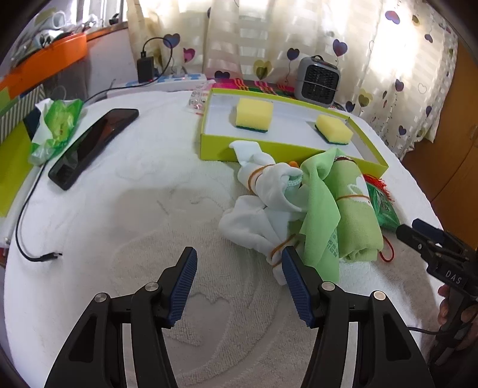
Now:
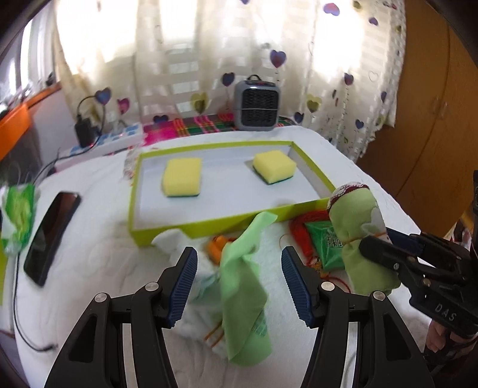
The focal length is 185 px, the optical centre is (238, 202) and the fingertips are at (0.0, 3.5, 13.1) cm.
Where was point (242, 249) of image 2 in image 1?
[326, 163]
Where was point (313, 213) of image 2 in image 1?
[367, 176]
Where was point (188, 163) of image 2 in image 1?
[261, 103]
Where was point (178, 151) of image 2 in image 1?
[248, 95]
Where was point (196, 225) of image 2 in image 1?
[270, 144]
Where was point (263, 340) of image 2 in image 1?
[334, 261]
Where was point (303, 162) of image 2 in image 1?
[357, 136]
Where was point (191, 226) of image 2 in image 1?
[266, 145]
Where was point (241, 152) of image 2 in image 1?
[304, 113]
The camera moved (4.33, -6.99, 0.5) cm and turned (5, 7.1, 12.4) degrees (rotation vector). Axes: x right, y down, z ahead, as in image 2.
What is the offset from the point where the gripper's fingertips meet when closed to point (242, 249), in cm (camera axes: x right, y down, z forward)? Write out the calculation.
Same point in image 1: (326, 163)
Lens distortion: too large to triangulate
Depth by eye ≈ 14.1 cm
Right of the camera = (x − centre x) × depth / focal length = (242 − 238) × 14.1 / 185 = 0.3 cm
Down from the camera = (y − centre y) × depth / focal length = (249 − 202) × 14.1 / 185 = 3.6 cm
From the fingertips = (right, down, depth) − fingertips = (0.3, 3.6, 14.1) − (0.0, 3.5, 13.1) = (0.3, 0.1, 1.0) cm
If I closed now, would that point be between the fingertips? maybe
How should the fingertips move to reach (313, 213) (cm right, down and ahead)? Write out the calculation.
Same point in image 1: (367, 176)
Lens distortion: too large to triangulate
Depth by eye ≈ 23.9 cm
Right of the camera ≈ 10.4 cm
Down from the camera ≈ 1.5 cm
From the fingertips = (right, down, depth) − fingertips = (10.4, 1.5, 23.9) − (0.0, 3.5, 13.1) = (10.4, -2.0, 10.8) cm
If I closed now, would that point be between the fingertips? no
